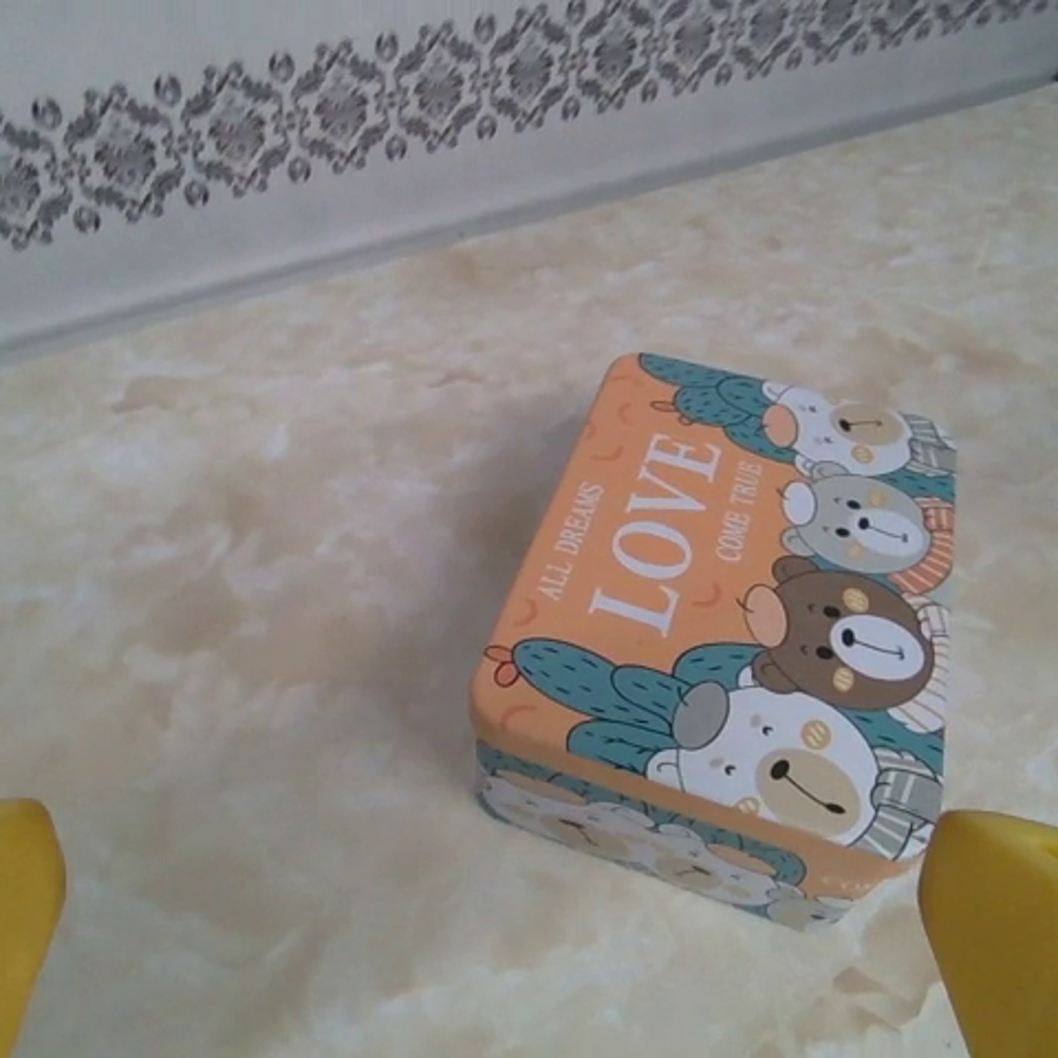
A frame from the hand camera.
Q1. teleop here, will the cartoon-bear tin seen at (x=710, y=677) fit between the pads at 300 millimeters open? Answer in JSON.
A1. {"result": true}

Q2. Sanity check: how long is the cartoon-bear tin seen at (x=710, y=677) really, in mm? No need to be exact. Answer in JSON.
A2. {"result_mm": 181}

